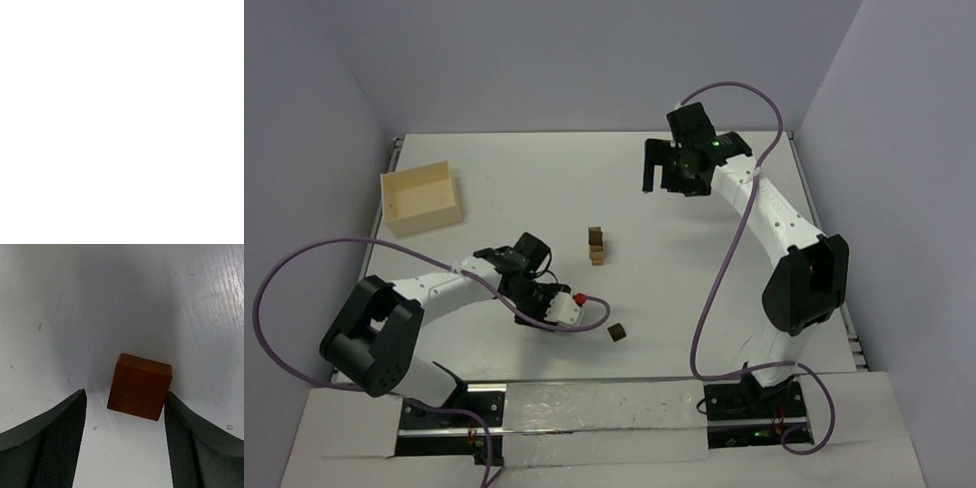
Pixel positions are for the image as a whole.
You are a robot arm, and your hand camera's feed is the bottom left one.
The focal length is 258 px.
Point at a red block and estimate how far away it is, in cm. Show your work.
Pixel: (140, 387)
Opposite edges: (133, 414), (146, 360)
Size in the image = sqrt((146 - 133)**2 + (414 - 360)**2) = 56 px
Physical size ~ 3.1 cm
Depth = focal length * physical size / size in the image = 258 * 3.1 / 56 = 14.3 cm
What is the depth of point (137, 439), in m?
0.166
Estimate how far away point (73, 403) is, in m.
0.122
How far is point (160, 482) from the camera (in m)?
0.180
